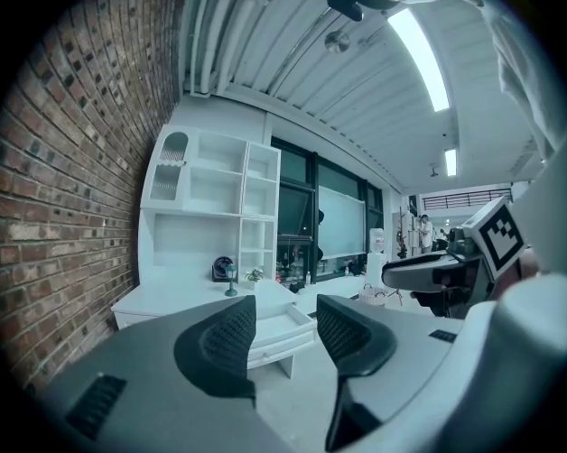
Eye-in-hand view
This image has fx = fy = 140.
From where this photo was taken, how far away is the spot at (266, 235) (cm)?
That's 123.5cm.
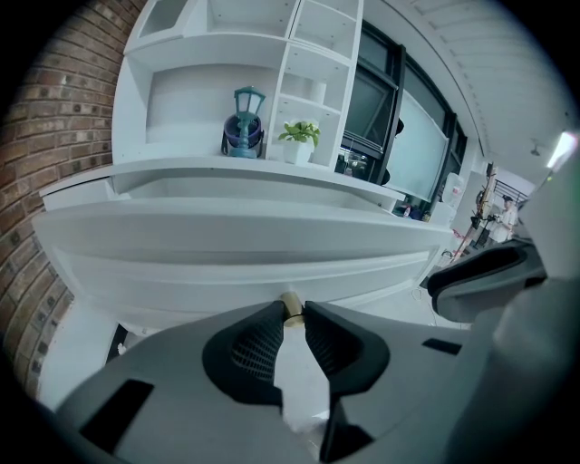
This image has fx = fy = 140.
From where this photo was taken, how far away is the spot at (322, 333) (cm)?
That's 7.6cm.
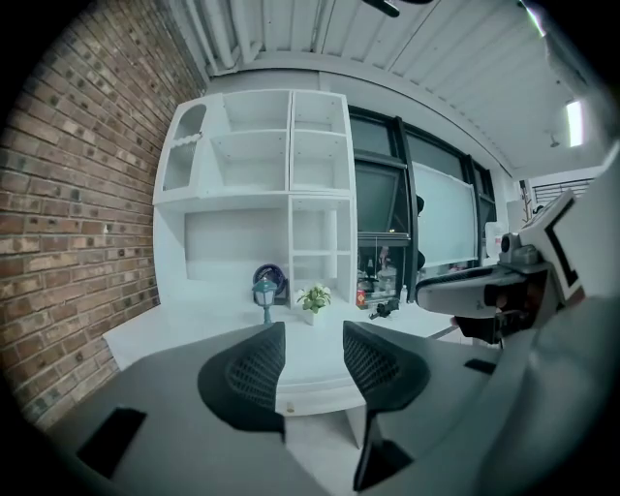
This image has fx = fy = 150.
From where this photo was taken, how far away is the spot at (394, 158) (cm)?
That's 129.5cm.
